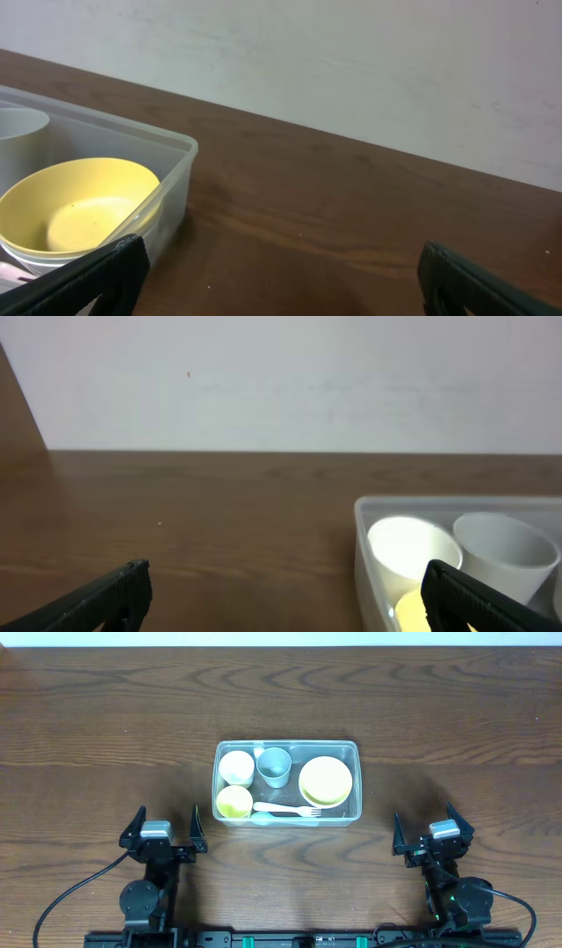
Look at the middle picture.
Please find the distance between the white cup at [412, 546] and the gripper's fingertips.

approx 18.7 cm

